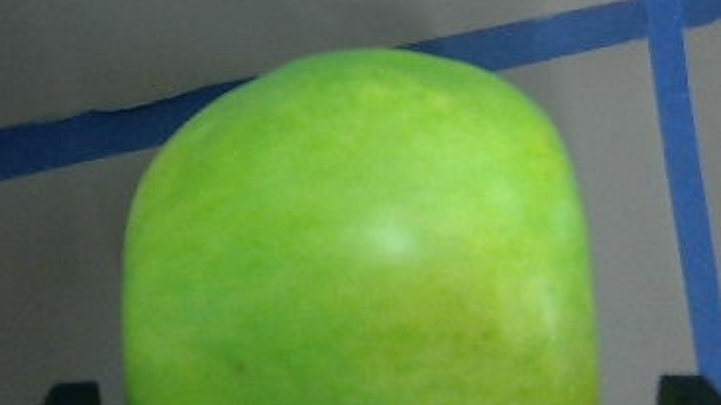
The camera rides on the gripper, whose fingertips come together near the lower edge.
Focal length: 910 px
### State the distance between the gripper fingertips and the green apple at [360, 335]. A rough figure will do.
I estimate 0.05 m.

